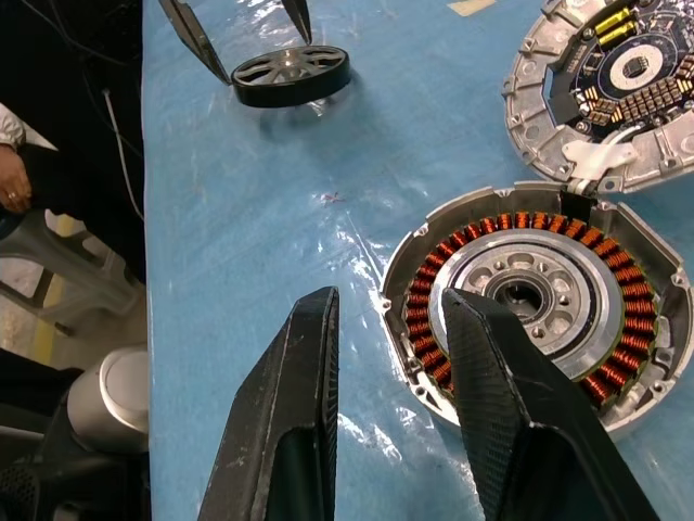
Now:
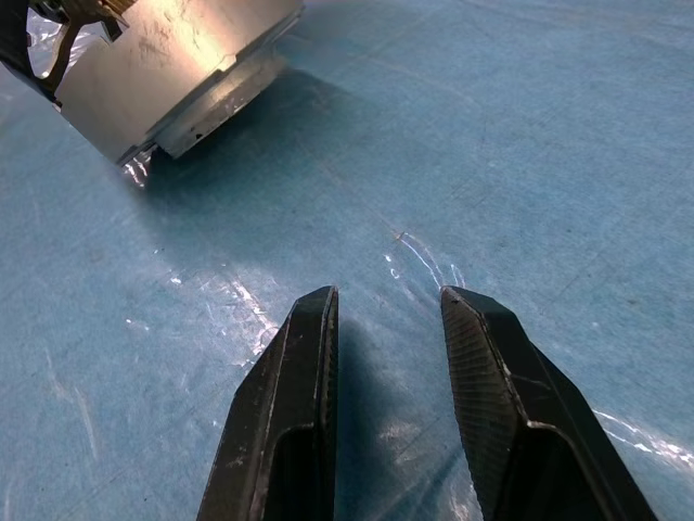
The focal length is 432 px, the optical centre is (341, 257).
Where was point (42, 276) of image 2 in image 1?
hidden
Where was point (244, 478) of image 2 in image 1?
on the gripper
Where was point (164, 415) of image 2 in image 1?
out of view
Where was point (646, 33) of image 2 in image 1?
out of view
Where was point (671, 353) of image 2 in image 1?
out of view
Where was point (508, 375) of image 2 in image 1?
on the gripper
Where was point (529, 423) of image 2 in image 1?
on the gripper
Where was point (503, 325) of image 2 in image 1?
on the gripper
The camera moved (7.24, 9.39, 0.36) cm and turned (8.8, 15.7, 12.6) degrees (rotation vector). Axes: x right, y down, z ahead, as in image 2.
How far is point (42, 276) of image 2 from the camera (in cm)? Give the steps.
Match in image 1: hidden, so can't triangulate
Estimated depth ≈ 15.5 cm
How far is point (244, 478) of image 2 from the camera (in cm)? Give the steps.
Match in image 1: it moves with the camera, so can't triangulate
Estimated depth ≈ 5.5 cm
